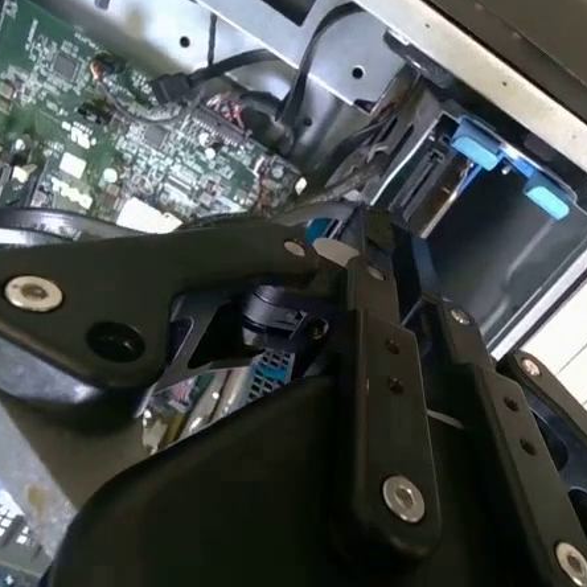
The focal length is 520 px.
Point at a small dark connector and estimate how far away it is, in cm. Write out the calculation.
Location: (171, 87)
Endpoints: (154, 94), (189, 82)
Apparent span = √((189 - 154)² + (94 - 82)²) = 37 px
True span ≈ 1.9 cm
Depth = focal length · true span / apparent span = 520 · 1.9 / 37 = 26.7 cm
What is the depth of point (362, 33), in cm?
21.2
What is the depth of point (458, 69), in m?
0.15
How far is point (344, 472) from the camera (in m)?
0.07
